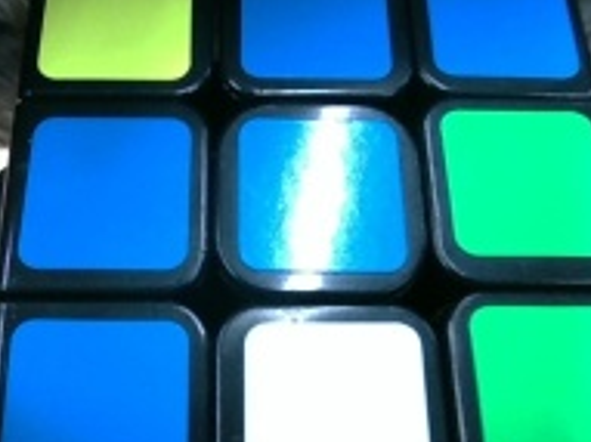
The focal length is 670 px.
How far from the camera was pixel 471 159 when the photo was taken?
7.6 centimetres

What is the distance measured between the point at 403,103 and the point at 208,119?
0.023 meters

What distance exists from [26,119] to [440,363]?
51 millimetres

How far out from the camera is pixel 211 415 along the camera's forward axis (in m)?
0.065

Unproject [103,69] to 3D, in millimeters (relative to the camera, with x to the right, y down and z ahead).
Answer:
(-22, -17, 74)

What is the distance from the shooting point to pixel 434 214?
7.4 cm

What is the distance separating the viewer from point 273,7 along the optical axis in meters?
0.079

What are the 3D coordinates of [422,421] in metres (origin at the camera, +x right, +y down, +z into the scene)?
(0.012, 0.019, 0.065)

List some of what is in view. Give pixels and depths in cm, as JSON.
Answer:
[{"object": "cube", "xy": [326, 245], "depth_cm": 7.1}]

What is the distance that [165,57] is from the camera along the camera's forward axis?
76 millimetres

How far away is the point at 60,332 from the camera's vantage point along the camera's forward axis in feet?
0.214

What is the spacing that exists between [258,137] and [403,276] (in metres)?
0.022

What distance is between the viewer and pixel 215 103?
3.09 inches

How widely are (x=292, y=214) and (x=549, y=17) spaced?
1.60 inches

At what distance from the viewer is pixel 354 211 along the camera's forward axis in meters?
0.072
